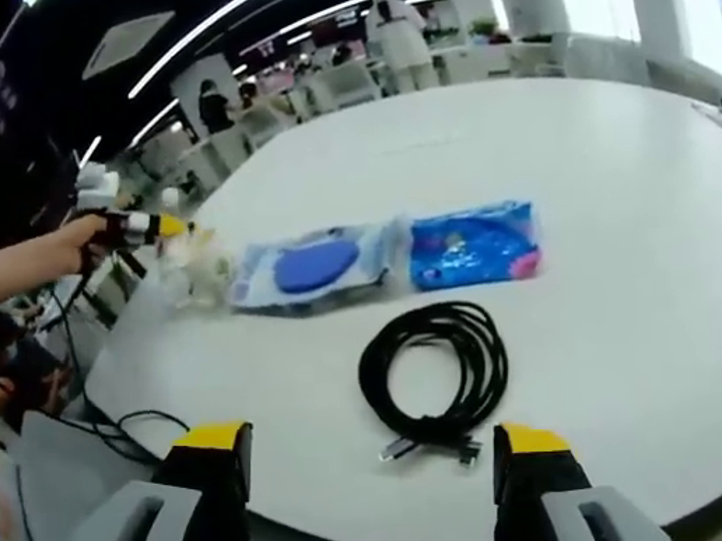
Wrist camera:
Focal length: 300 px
How far apart, point to point, are the bottle located at (195, 269) and the blue packet located at (475, 245)? (in inches) Return JSON.
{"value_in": 12.9}

Is the blue packet located at (475, 245) farther from the camera than the bottle located at (195, 269), or is it the other way around? Return JSON.
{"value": "bottle"}

Can you tell how far pixel (188, 422) is from the camera? (in inches) Return JSON.
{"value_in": 9.7}

Give the depth of pixel (473, 484) relative to the camera. (in inches) Return JSON.
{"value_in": 5.5}

How far away from the viewer does pixel (142, 225) sit? (in inches) Return JSON.
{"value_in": 12.7}

Estimate depth: pixel (232, 297). (in inches) Return JSON.
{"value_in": 13.6}

Work out how far pixel (206, 181) is from the camera's viewpoint. (in inches) Return JSON.
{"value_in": 144.0}

